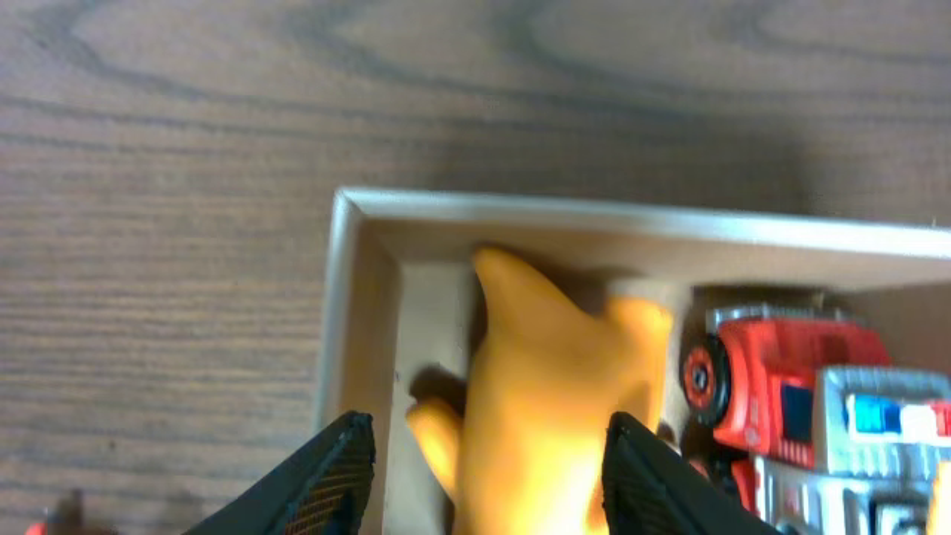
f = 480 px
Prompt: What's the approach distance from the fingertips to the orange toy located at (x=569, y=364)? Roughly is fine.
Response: 39 mm

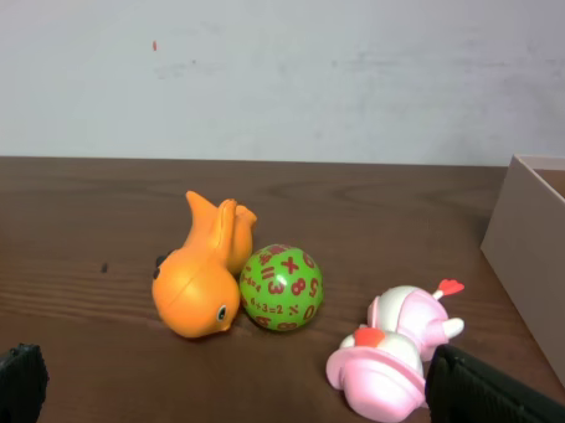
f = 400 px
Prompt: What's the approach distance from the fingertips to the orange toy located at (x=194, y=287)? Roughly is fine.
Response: 173 mm

